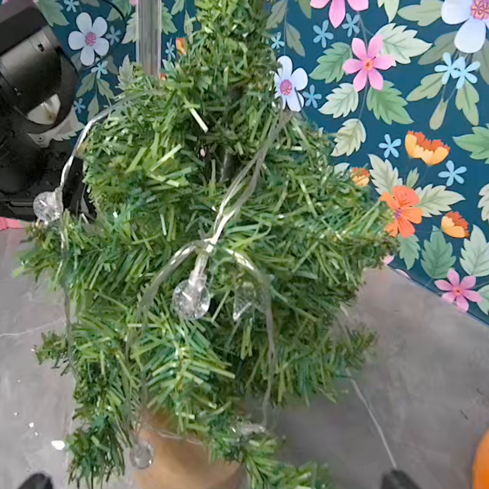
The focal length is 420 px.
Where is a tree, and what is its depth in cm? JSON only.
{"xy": [205, 152], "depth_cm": 21.3}
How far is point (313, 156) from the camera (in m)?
0.222
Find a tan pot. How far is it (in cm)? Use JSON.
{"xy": [188, 485], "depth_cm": 35.0}
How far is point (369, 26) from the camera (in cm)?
59.5
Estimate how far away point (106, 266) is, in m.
0.215
